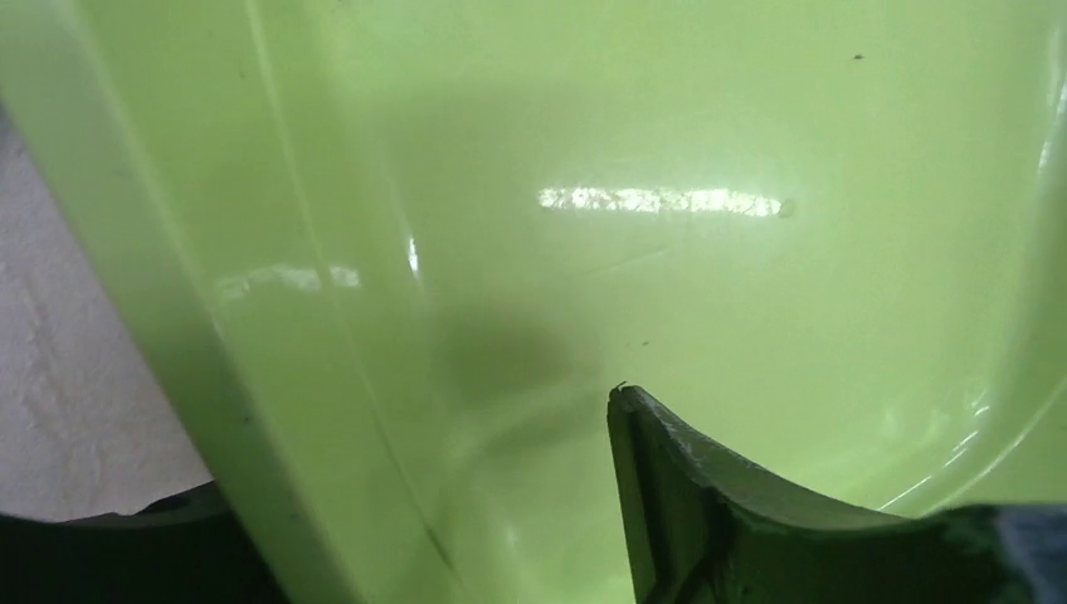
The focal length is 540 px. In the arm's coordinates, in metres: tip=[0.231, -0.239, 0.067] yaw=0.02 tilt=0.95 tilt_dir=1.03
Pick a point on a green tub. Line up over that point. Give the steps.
Green tub: pixel (442, 213)
Where the gripper would land: (491, 390)
Offset right in the image: about -0.016 m
Offset up in the image: about 0.049 m
Image right, in the arm's axes = (cos(yaw), sin(yaw)) = (cos(0.02), sin(0.02)) = (1.000, 0.020)
Image up, in the arm's axes = (-sin(yaw), cos(yaw)) = (-0.020, 1.000)
Move = offset right * image right + offset up * image up = -0.016 * (1.000, 0.020) + 0.049 * (-0.020, 1.000) = (-0.017, 0.049) m
Target = tip + move = (0.231, -0.239) + (-0.017, 0.049) = (0.214, -0.190) m
Distance to move = sqrt((-0.017)^2 + 0.049^2) = 0.052 m
Lined up to begin with (within 0.02 m)? 0.052 >= 0.02, so no
